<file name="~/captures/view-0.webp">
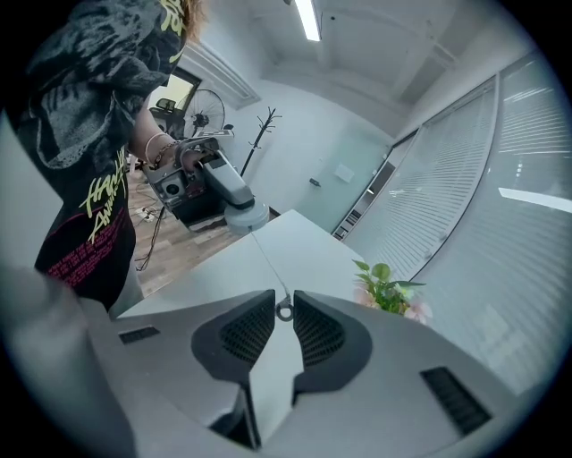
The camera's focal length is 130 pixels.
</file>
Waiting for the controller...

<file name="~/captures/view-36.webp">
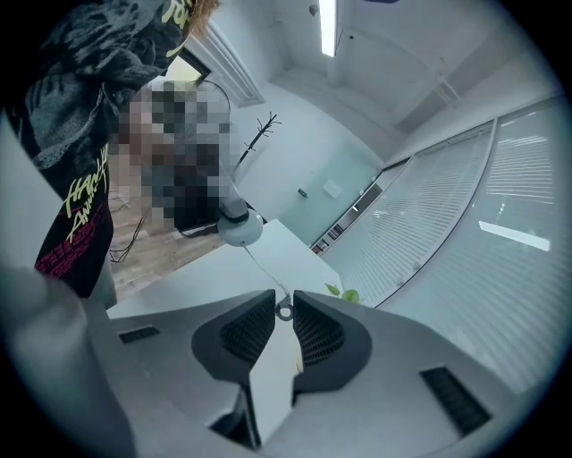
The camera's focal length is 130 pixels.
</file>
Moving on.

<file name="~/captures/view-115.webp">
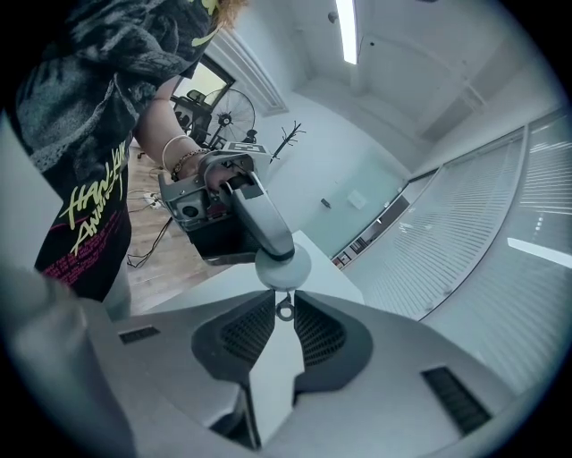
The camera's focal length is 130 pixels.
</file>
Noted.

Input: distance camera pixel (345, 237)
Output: roughly 2.18 m
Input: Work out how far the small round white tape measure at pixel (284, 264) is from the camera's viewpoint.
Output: roughly 0.12 m
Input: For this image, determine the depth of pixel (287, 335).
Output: roughly 0.25 m
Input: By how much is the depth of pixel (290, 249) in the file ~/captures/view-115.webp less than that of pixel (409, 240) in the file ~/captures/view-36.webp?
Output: 0.45 m
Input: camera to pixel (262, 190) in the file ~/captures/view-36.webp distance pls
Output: roughly 2.49 m
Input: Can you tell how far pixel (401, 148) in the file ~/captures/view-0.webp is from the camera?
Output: roughly 1.49 m
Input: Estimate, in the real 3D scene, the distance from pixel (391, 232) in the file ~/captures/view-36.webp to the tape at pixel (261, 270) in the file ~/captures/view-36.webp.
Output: roughly 0.85 m
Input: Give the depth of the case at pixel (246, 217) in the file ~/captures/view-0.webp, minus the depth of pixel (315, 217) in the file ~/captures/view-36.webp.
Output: -2.21 m
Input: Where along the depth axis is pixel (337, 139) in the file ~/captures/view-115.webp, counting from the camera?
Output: roughly 2.10 m
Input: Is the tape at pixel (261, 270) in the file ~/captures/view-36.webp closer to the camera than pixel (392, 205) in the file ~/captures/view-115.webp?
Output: yes
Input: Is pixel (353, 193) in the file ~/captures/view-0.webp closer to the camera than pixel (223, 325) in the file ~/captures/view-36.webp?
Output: no
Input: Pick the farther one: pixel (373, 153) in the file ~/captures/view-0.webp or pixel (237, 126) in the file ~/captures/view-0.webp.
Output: pixel (237, 126) in the file ~/captures/view-0.webp
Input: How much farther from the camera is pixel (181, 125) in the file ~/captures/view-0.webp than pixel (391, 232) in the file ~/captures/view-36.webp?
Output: 0.81 m
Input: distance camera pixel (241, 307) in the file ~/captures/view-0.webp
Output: roughly 0.07 m
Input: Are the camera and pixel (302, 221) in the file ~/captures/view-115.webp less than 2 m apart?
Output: no
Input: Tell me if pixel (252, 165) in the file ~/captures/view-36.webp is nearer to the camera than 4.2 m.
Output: yes
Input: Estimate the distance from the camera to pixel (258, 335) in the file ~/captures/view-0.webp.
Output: roughly 0.08 m
